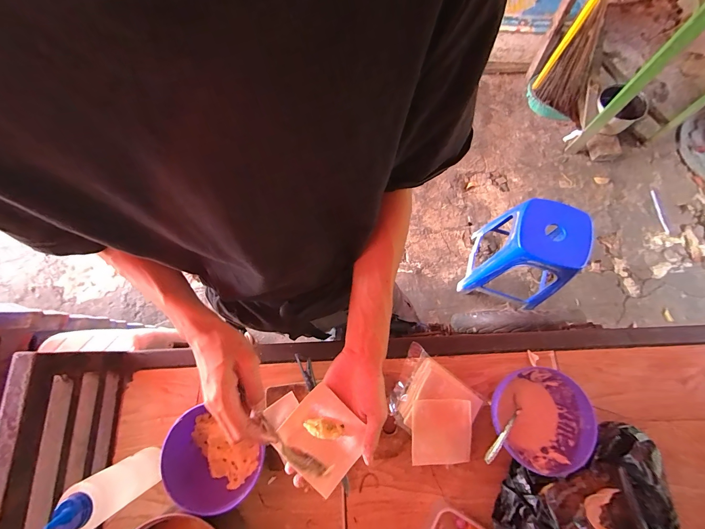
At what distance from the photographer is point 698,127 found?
158.6 centimetres

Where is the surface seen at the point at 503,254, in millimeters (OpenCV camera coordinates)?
(568, -37, 1132)

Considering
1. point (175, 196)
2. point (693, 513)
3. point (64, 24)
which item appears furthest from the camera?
point (693, 513)

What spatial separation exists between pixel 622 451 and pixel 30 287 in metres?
2.302

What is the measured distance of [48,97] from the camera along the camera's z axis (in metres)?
0.165

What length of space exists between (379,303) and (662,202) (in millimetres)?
2079

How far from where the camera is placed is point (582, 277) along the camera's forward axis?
1.487 m

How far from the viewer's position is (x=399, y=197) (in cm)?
39.7

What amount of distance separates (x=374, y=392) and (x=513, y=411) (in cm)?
29.1

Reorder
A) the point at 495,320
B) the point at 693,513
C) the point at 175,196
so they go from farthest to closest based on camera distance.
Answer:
the point at 495,320 → the point at 693,513 → the point at 175,196

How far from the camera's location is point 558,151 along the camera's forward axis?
5.393ft

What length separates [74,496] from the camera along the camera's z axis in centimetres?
37.8

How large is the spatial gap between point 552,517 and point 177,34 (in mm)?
700

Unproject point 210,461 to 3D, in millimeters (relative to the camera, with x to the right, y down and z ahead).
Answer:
(-235, 325, 498)

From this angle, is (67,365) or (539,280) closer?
(67,365)

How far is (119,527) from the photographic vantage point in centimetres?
50.3

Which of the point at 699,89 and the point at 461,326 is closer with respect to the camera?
the point at 461,326

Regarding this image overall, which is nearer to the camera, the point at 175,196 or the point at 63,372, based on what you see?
the point at 175,196

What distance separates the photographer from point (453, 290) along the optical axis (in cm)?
144.7

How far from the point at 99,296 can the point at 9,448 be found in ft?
4.534

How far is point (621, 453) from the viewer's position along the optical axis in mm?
475

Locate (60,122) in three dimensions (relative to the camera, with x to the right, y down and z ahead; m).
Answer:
(-0.171, -0.083, 0.177)

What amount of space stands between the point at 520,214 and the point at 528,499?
0.895 meters
